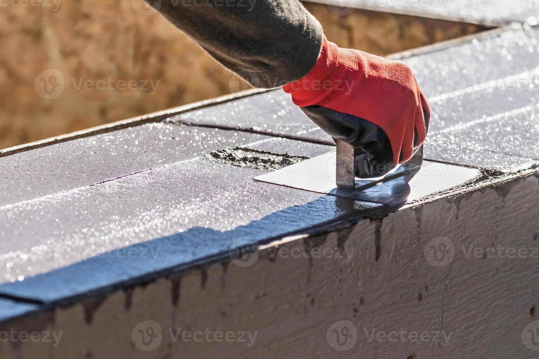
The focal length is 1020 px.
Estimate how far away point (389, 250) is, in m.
1.06
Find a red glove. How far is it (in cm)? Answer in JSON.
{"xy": [365, 105], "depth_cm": 107.7}
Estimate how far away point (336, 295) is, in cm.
103.3
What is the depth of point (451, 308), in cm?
112.0
